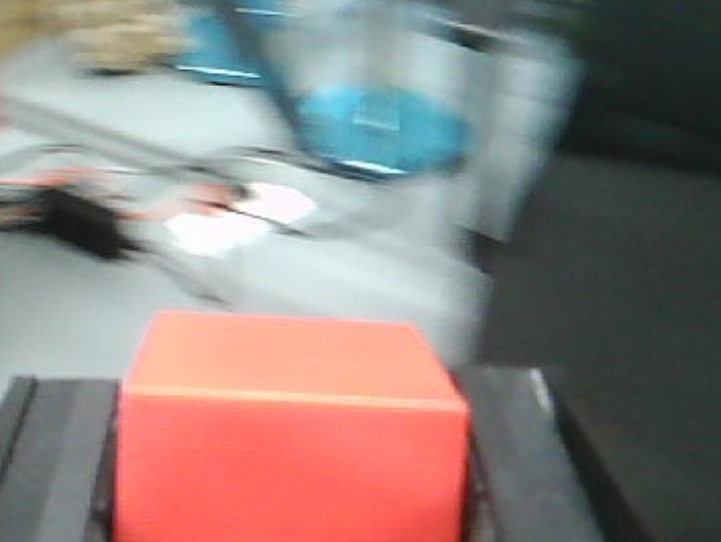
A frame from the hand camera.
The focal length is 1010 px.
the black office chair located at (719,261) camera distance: 45.1 inches
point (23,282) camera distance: 64.6 inches
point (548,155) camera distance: 50.7 inches
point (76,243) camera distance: 67.2 inches
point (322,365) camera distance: 4.0 inches
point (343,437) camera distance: 3.7 inches
